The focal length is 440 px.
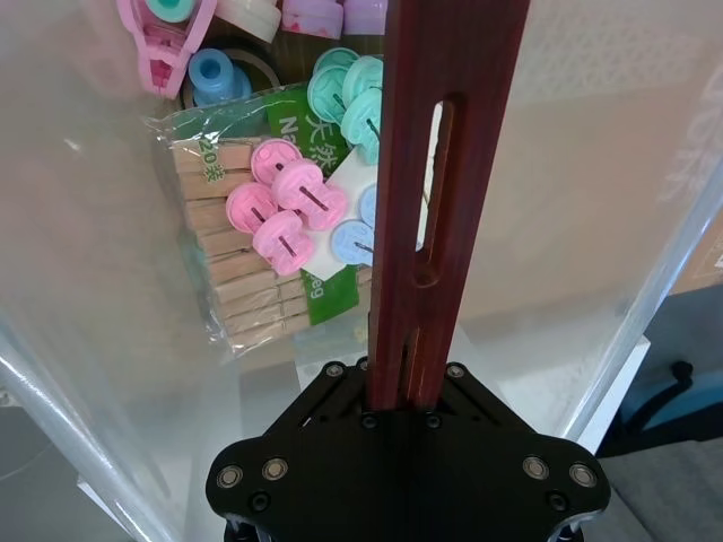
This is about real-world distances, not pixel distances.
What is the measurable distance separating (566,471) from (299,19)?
0.195 m

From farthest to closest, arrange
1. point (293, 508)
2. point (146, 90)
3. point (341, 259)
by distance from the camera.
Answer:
1. point (341, 259)
2. point (146, 90)
3. point (293, 508)

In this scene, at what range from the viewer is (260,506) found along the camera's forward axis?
0.103 metres

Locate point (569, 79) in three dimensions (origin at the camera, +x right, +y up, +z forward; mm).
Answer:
(124, 113, 258)

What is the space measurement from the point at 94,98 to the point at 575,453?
0.223 metres

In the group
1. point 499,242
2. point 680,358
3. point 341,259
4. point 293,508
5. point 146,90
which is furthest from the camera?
point 680,358

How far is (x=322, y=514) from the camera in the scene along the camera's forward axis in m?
0.099

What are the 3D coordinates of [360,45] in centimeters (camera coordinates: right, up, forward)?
(0.1, 10.9, 21.2)

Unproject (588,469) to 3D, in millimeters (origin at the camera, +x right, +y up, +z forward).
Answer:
(56, -48, 108)

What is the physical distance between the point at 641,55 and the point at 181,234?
28.5 cm

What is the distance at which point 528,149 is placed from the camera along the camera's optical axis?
283mm

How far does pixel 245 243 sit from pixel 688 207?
0.347 metres

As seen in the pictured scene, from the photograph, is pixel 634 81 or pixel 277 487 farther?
pixel 634 81

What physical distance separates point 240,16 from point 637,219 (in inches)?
12.72

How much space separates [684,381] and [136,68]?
5.965 ft

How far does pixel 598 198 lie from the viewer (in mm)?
324

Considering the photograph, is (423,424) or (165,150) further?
(165,150)

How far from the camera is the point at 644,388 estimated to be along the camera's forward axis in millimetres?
1550

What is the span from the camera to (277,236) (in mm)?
197

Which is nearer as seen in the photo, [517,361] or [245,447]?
[245,447]

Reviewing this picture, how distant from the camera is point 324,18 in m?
0.193

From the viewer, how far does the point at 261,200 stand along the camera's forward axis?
209 mm

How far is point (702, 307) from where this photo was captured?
133.8 centimetres
